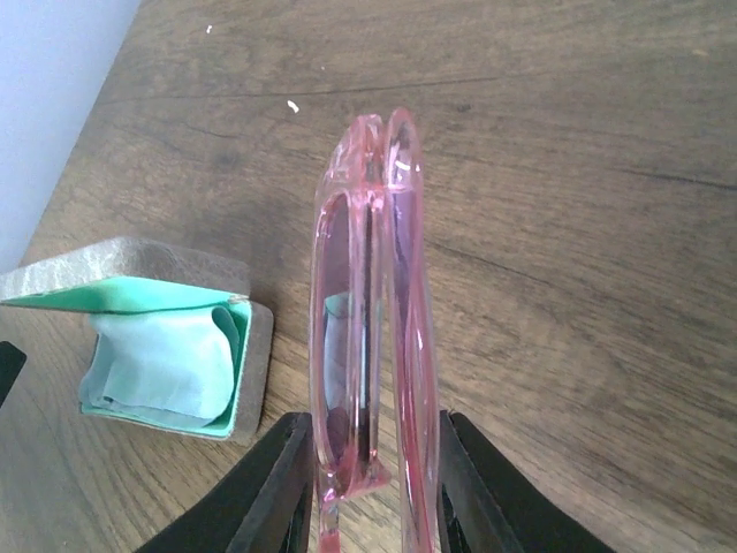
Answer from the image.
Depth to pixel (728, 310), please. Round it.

about 0.12 m

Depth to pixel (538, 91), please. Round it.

about 0.18 m

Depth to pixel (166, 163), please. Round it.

about 0.36 m

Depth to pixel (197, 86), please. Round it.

about 0.37 m

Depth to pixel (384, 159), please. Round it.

about 0.10 m

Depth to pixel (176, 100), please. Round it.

about 0.39 m

